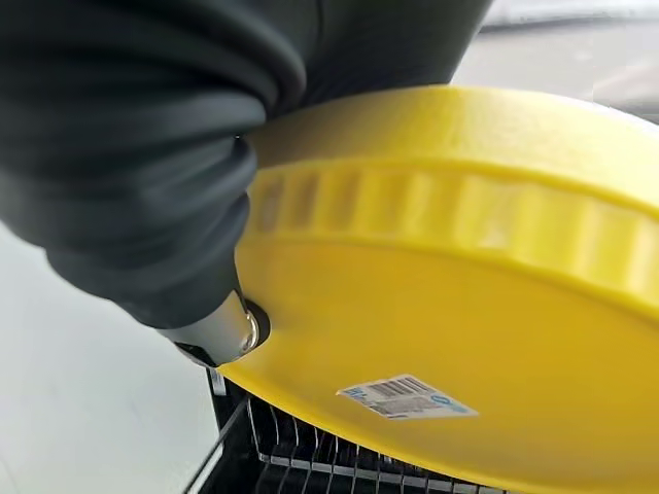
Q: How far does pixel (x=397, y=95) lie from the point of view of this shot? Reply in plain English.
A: From where the picture was taken, pixel (x=397, y=95) is about 67 millimeters away.
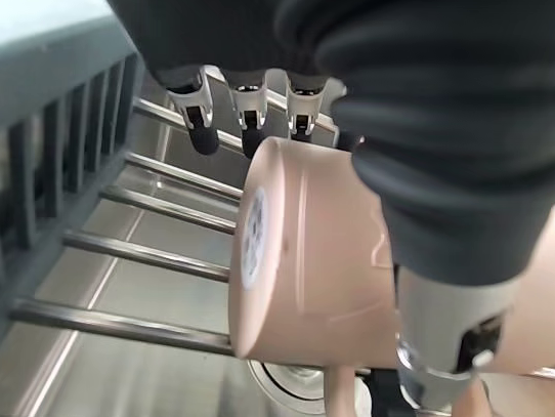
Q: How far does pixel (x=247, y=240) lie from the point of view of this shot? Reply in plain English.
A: From where the picture was taken, pixel (x=247, y=240) is about 120 millimeters away.
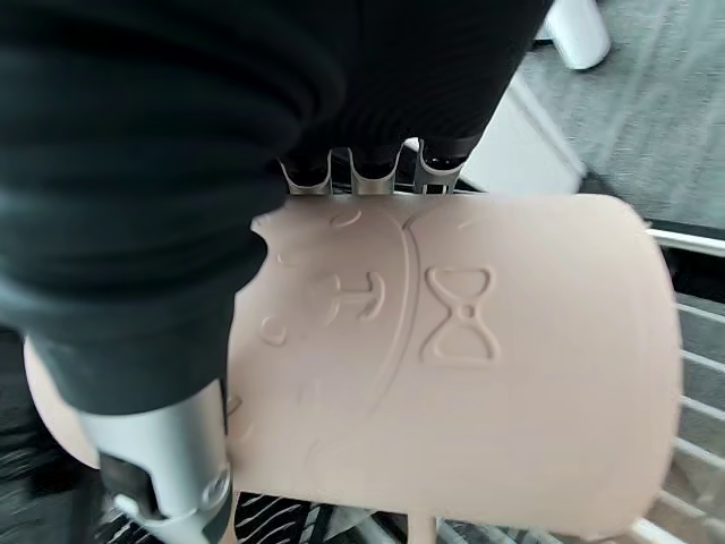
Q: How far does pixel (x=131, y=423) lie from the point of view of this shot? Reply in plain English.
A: From where the picture was taken, pixel (x=131, y=423) is about 66 millimeters away.
